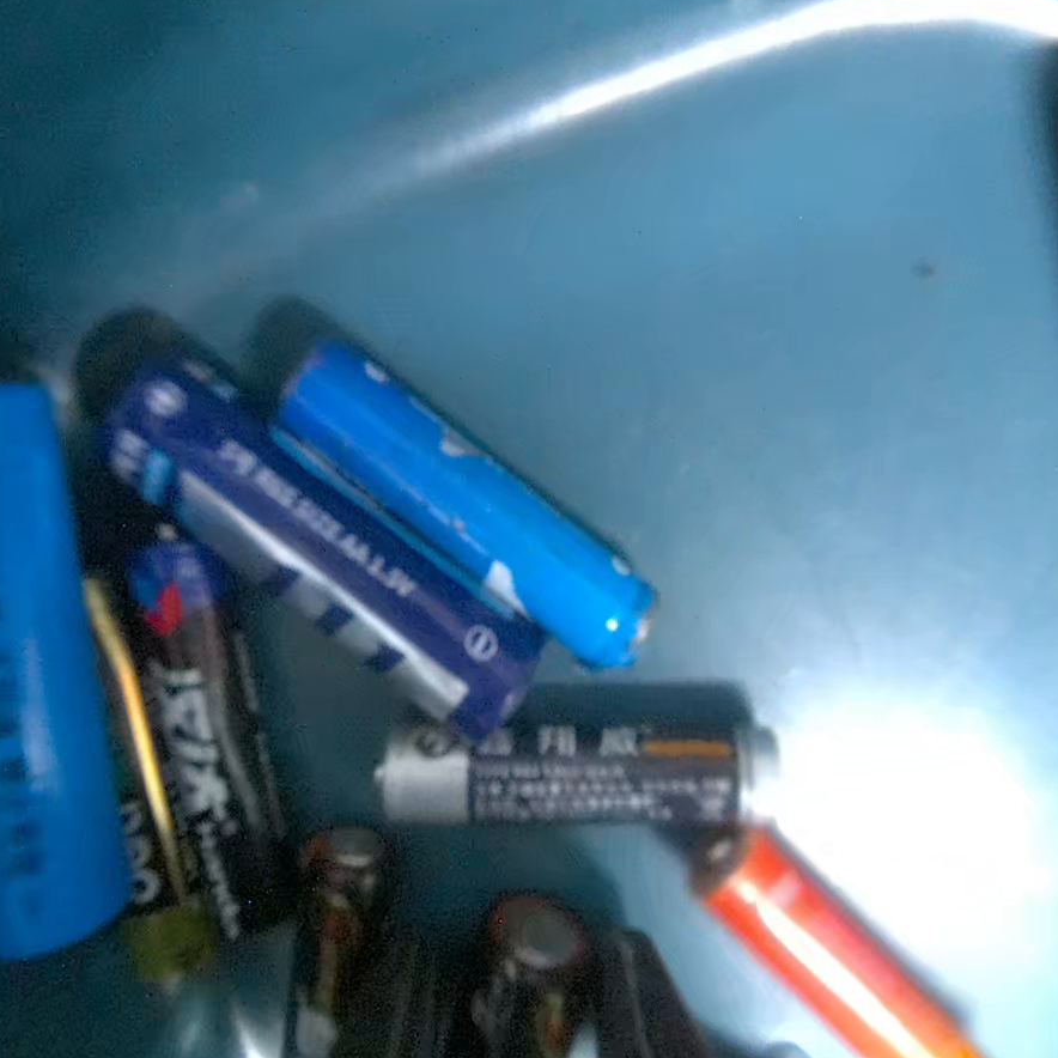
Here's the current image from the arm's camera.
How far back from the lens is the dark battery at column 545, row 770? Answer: roughly 8.7 centimeters
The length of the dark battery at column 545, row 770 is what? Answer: roughly 4.3 centimeters
